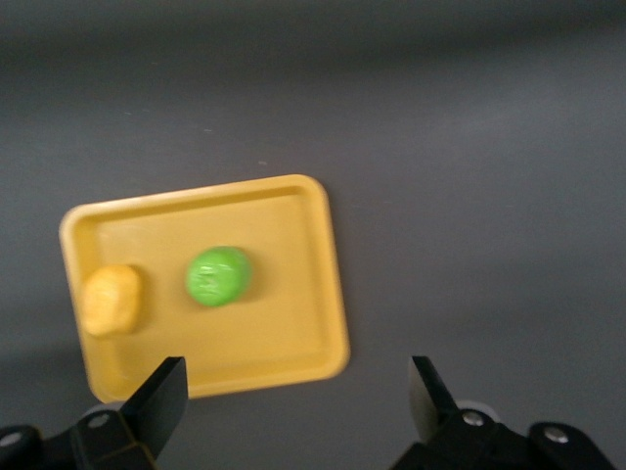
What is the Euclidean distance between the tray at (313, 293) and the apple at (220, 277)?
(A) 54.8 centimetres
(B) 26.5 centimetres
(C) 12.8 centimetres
C
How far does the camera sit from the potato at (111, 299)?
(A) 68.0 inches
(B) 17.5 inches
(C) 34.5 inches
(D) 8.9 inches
B
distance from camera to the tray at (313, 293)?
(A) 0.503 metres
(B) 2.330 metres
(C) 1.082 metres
A
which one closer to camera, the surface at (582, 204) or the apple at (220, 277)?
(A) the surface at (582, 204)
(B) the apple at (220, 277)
B
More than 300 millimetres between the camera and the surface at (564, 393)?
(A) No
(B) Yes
B
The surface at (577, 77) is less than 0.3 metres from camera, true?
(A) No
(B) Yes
A
